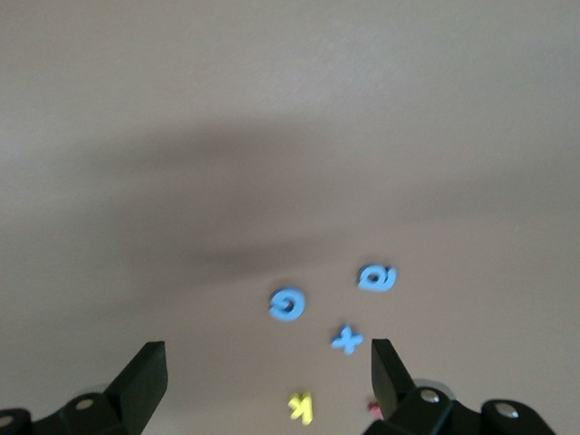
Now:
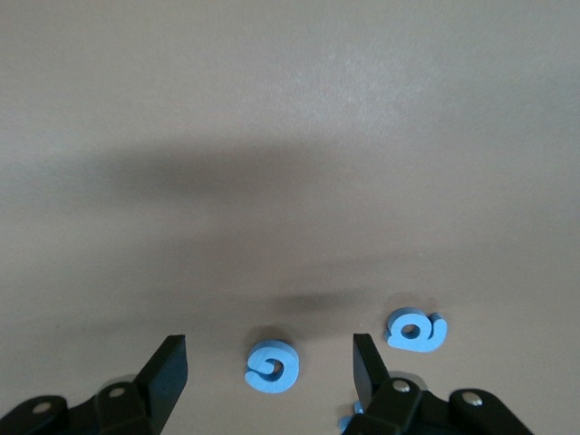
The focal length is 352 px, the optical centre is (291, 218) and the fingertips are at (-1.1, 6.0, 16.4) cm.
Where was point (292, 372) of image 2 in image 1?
[299, 306]
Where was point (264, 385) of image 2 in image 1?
[282, 316]
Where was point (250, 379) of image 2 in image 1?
[272, 313]
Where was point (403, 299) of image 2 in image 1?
[367, 256]
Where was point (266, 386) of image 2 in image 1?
[284, 316]
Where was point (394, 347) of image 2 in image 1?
[362, 289]
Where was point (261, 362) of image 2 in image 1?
[279, 302]
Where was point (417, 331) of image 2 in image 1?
[377, 277]
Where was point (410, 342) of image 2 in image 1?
[372, 285]
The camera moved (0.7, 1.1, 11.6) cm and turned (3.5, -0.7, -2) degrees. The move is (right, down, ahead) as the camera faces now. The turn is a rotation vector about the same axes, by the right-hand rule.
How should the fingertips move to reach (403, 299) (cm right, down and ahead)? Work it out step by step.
In image 1: (367, 256)
Lens distortion: small
Corrected for the turn = (367, 256) rotated by (-3.5, 0.7, 2) degrees = (370, 281)
Disparity in x = 370 - 403 = -33 px
Pixels from centre = 370 - 291 = 79 px
Depth = (focal length * move right - pixels from centre * move ahead) / disparity = (352 * 0.7 - 79 * 11.6) / (-33) = (246.4 - 916.4) / (-33) = -670 / (-33) = 20.3 cm
Right of the camera = (x - centre x) * depth / focal length = (403 - 291) * 20.3 / 352 = 6.5 cm
Down from the camera = (y - centre y) * depth / focal length = (299 - 218) * 20.3 / 352 = 4.7 cm
From the fingertips = (right, down, depth) - fingertips = (6.5, 4.7, 20.3) - (-1.1, 6.0, 16.4) = (7.6, -1.3, 3.9) cm
Would the fingertips close on that exact spot? no
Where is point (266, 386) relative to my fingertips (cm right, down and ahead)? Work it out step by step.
In image 1: (284, 316)
Lens distortion: small
Corrected for the turn = (284, 316) rotated by (-3.5, 0.7, 2) degrees = (284, 339)
Disparity in y = 339 - 386 = -47 px
Pixels from centre = 339 - 218 = 121 px
Depth = (focal length * move down - pixels from centre * move ahead) / disparity = (352 * 1.1 - 121 * 11.6) / (-47) = (387.2 - 1403.6) / (-47) = -1016.4 / (-47) = 21.6 cm
Right of the camera = (x - centre x) * depth / focal length = (266 - 291) * 21.6 / 352 = -1.5 cm
Down from the camera = (y - centre y) * depth / focal length = (386 - 218) * 21.6 / 352 = 10.3 cm
From the fingertips = (right, down, depth) - fingertips = (-1.5, 10.3, 21.6) - (-1.1, 6.0, 16.4) = (-0.4, 4.3, 5.2) cm
Would the fingertips close on that exact spot? no
